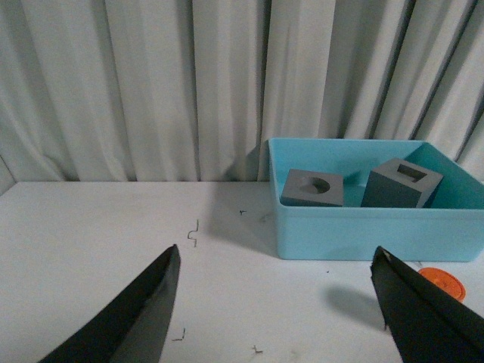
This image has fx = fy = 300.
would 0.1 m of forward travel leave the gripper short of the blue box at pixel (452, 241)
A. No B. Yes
B. Yes
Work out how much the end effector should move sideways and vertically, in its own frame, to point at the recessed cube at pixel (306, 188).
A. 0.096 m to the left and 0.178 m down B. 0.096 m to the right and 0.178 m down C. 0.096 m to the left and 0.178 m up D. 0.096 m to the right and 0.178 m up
B. 0.096 m to the right and 0.178 m down
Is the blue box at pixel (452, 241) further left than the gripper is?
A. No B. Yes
A. No
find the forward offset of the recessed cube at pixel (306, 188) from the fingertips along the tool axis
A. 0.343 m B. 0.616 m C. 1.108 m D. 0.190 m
A. 0.343 m
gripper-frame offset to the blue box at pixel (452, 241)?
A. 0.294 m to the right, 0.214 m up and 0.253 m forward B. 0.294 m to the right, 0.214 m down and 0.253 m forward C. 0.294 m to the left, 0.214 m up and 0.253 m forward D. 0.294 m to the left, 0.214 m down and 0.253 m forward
B. 0.294 m to the right, 0.214 m down and 0.253 m forward
